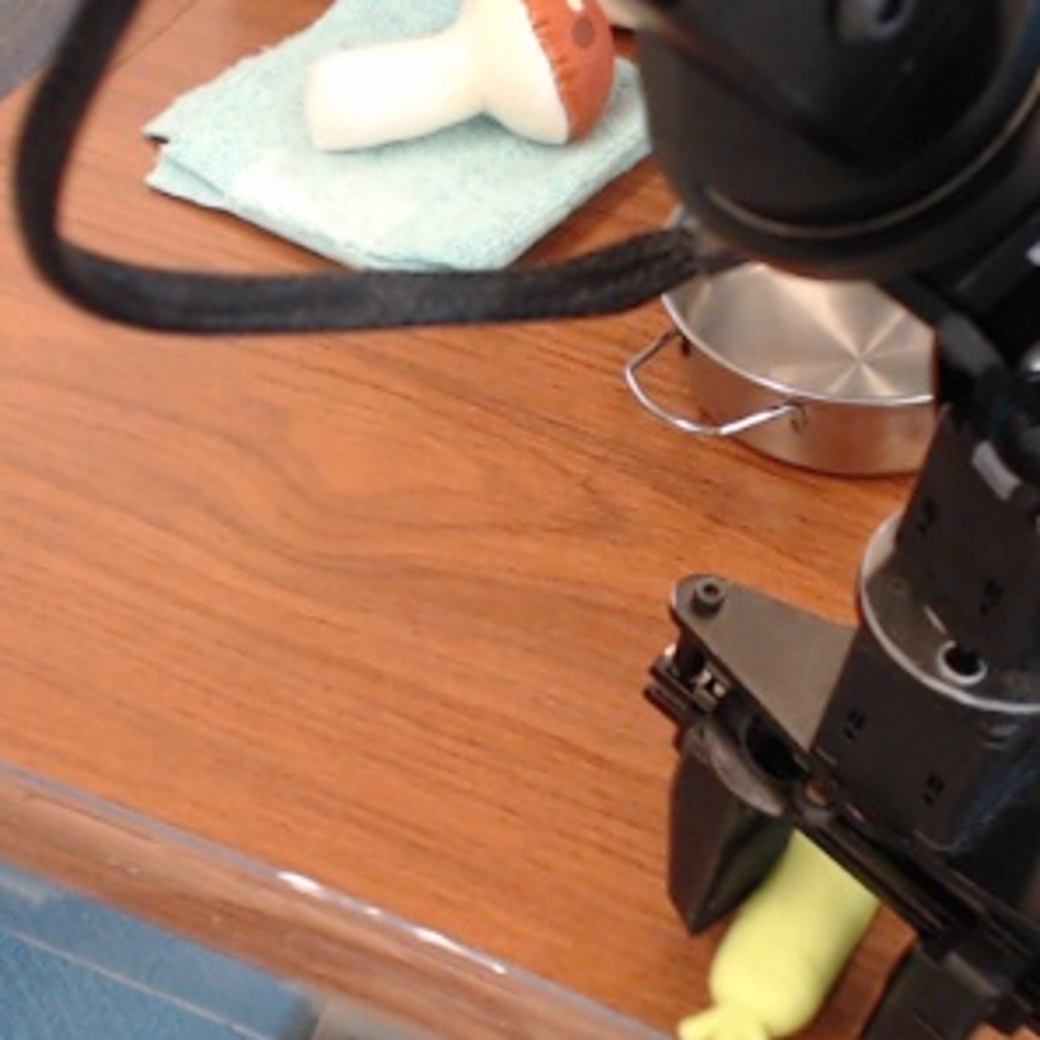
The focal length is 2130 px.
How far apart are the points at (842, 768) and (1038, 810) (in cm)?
3.4
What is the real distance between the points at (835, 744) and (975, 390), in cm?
7.3
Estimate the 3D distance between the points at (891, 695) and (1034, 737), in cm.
2.4
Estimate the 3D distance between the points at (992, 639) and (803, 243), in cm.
11.0
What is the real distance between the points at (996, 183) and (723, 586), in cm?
18.0
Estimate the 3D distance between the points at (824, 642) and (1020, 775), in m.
0.042
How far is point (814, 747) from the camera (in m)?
0.348
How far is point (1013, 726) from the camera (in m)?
0.313
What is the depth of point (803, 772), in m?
0.367
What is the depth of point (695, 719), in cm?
37.7
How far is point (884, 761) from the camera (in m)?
0.335
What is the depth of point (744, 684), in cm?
35.6
